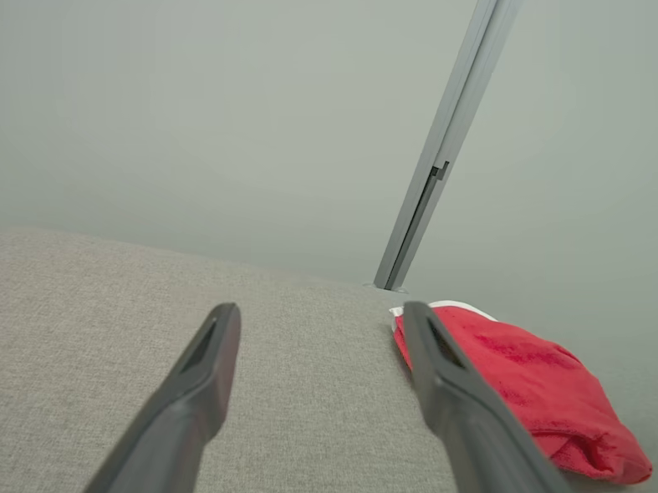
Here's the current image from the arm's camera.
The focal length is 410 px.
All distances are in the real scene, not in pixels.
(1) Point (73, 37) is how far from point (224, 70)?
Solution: 20.0 cm
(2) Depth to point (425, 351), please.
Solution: 8.6 cm
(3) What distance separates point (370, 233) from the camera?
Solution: 76.6 cm
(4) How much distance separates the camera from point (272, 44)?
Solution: 60.2 cm
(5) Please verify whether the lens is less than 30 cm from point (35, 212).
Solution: nope
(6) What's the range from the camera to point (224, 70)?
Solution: 60.6 cm
